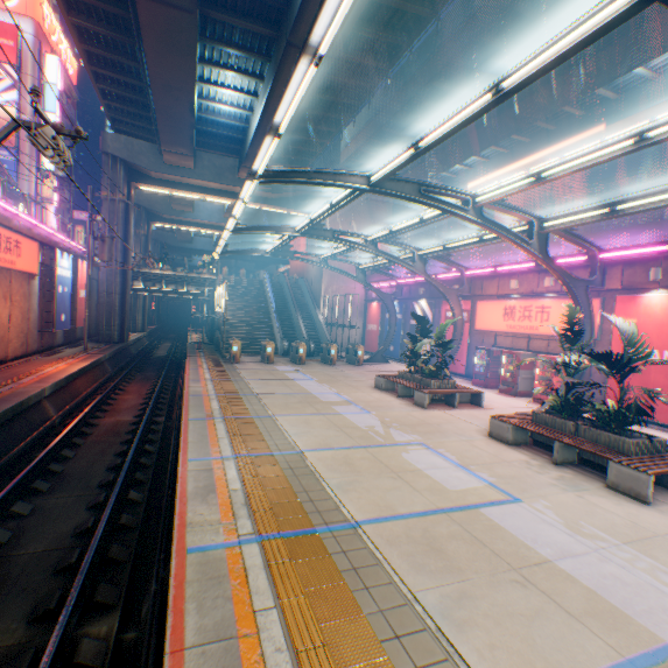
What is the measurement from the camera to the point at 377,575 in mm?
4476

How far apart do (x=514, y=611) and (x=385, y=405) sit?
31.3ft

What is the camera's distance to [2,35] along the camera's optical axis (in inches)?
1626

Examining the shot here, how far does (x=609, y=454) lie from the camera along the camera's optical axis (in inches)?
303

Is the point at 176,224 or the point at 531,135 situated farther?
the point at 176,224

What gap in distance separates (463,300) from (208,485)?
61.7ft

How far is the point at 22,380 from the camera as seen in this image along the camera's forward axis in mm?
13536

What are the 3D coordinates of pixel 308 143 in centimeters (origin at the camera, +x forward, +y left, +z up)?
(2762, 190, 1400)

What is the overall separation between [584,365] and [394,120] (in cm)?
2014

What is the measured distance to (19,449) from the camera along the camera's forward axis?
9.84 m

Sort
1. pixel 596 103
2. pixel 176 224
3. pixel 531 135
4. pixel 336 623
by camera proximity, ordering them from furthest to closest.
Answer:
pixel 176 224 → pixel 531 135 → pixel 596 103 → pixel 336 623

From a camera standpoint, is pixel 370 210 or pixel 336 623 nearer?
pixel 336 623

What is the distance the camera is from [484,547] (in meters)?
5.16

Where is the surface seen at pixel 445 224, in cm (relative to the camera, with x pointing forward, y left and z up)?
(3891, -1161, 1135)

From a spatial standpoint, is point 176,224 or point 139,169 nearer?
point 139,169

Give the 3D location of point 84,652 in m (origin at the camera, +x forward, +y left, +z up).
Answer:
(4.36, 2.96, -3.77)

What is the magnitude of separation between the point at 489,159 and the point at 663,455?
81.9 ft

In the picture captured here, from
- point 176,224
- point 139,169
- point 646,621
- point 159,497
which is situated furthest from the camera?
point 176,224

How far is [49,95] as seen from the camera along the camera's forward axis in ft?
148

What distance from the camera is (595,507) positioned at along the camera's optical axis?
660 cm

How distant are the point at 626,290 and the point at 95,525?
17.6 meters

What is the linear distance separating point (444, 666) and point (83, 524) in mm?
6839

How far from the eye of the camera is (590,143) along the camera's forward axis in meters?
21.4
